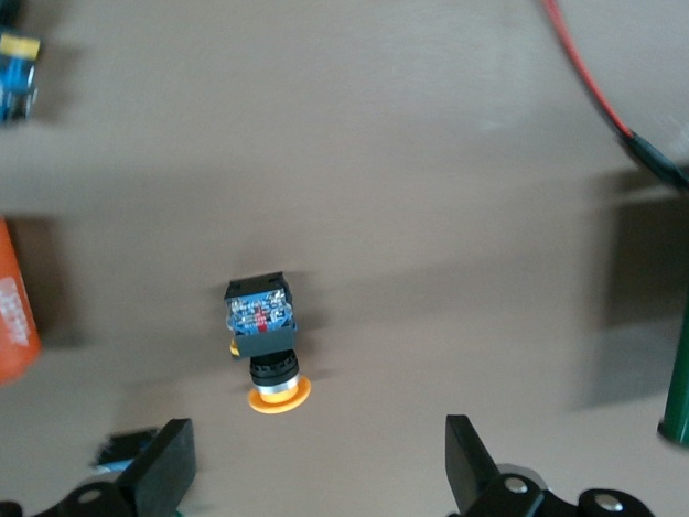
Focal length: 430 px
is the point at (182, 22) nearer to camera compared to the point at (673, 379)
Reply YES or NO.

YES

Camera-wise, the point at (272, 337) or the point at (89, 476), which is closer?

The point at (272, 337)

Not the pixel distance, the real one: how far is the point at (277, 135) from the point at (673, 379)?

28.5cm

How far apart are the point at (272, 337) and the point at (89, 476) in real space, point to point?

17.4cm

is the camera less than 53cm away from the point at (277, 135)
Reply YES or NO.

YES

